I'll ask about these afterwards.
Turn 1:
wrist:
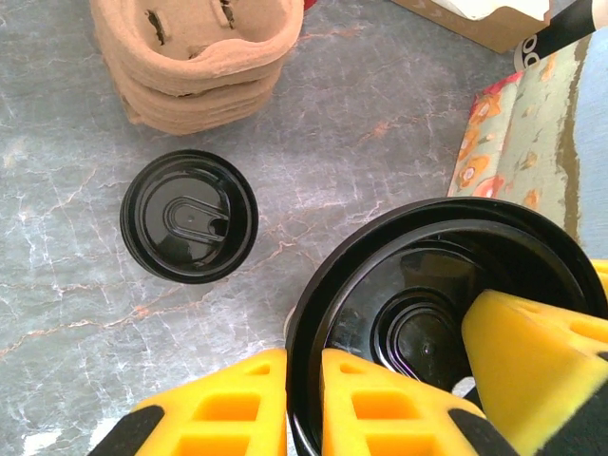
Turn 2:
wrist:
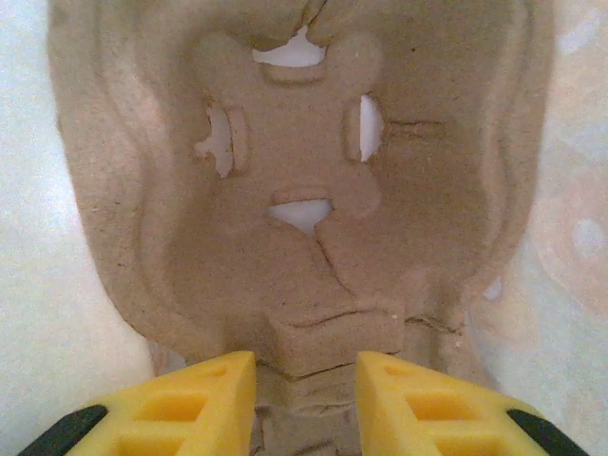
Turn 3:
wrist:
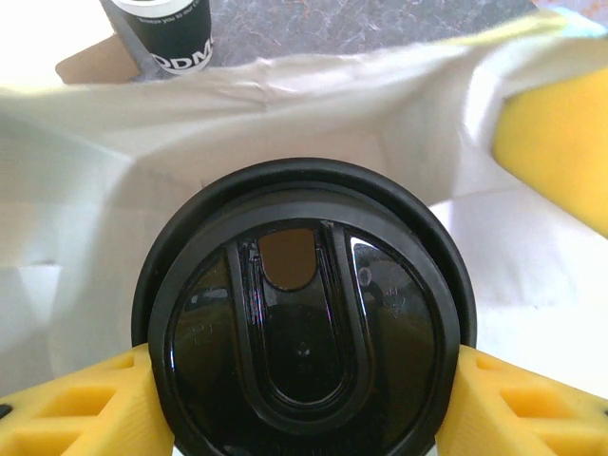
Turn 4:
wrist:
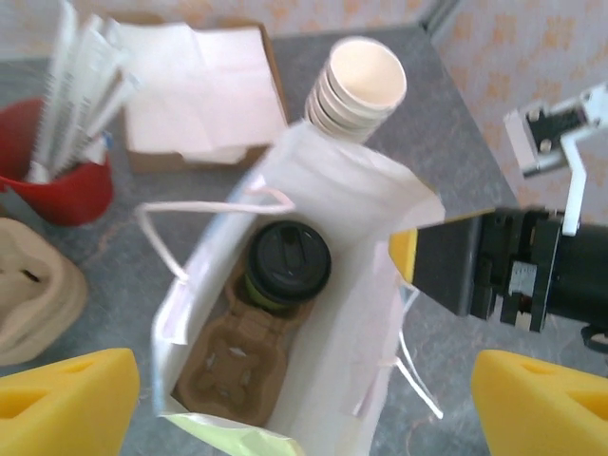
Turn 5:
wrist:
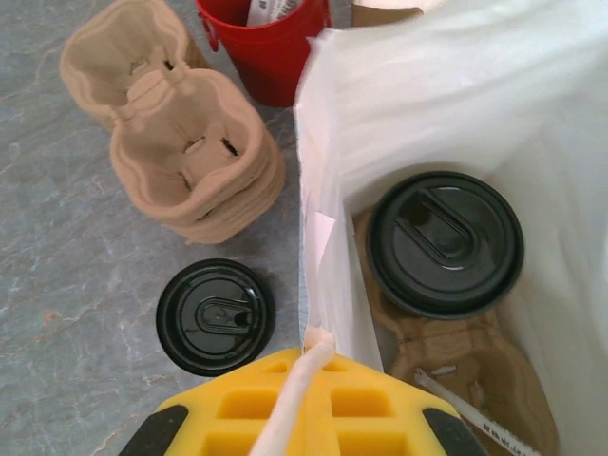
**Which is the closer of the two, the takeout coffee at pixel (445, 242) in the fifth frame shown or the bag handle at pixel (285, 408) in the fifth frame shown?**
the bag handle

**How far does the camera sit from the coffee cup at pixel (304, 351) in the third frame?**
around 8.5 centimetres

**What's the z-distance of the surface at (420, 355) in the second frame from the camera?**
around 11.6 centimetres

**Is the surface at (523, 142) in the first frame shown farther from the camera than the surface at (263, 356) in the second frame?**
yep

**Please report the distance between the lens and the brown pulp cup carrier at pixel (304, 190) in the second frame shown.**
around 11.7 centimetres

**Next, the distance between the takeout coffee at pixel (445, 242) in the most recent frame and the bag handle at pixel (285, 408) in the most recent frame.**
around 16.6 centimetres

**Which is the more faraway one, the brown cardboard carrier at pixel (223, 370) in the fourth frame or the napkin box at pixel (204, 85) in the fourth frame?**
the napkin box

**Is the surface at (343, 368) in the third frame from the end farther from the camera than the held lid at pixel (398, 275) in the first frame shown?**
nope

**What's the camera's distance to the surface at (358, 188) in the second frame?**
around 12.1 centimetres

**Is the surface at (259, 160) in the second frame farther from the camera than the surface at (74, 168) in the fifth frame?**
nope

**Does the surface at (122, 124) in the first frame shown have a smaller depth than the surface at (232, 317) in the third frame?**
nope

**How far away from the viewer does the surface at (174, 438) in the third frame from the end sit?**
around 9.2 centimetres

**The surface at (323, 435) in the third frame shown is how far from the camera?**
around 8.3 centimetres

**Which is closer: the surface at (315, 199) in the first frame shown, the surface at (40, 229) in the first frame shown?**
the surface at (40, 229) in the first frame shown

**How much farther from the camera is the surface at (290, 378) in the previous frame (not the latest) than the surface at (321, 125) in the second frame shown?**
28.8 centimetres

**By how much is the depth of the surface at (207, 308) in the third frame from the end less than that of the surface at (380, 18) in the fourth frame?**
63.4 centimetres

